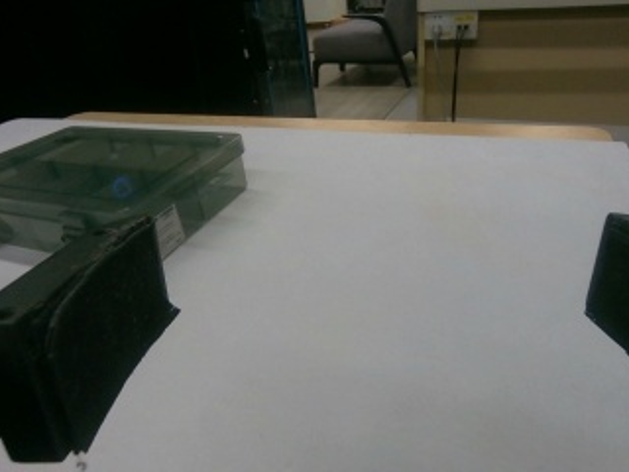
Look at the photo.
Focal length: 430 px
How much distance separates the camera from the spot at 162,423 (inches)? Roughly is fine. 7 inches.
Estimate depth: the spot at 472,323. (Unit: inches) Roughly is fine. 8 inches.
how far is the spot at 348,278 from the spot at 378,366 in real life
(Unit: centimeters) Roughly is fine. 7 centimeters.
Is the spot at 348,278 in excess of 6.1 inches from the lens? Yes.
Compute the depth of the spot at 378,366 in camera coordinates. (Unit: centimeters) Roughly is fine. 19 centimeters.
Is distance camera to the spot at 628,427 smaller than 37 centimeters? Yes.
